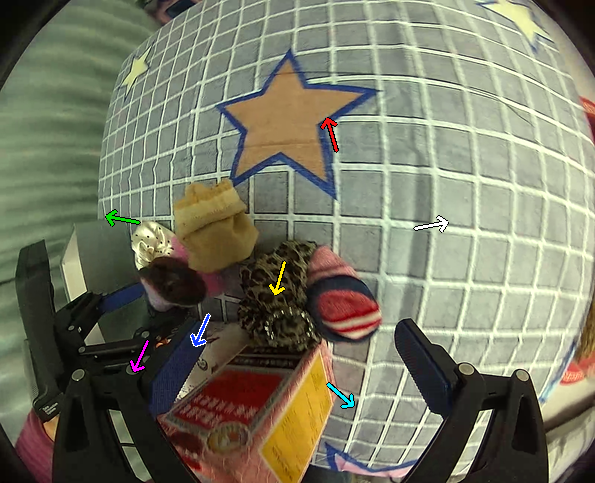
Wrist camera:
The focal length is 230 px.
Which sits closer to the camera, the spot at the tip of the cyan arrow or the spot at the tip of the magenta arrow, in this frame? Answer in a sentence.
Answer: The spot at the tip of the magenta arrow is the nearer one.
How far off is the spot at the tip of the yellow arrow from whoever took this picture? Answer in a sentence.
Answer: It's roughly 0.148 m from the lens.
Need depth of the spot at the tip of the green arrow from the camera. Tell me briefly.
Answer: Depth: 0.307 m.
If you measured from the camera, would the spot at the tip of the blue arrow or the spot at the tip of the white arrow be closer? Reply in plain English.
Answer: The spot at the tip of the blue arrow, I think.
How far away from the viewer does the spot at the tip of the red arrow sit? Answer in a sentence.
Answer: It's roughly 0.163 m from the lens.
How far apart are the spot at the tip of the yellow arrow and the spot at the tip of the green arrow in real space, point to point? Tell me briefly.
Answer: Straight line: 0.385 m.
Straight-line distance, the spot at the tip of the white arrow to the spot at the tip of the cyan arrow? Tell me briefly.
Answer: About 0.193 m, straight-line.
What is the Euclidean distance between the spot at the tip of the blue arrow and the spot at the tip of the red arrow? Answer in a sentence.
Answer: It's about 0.181 m.
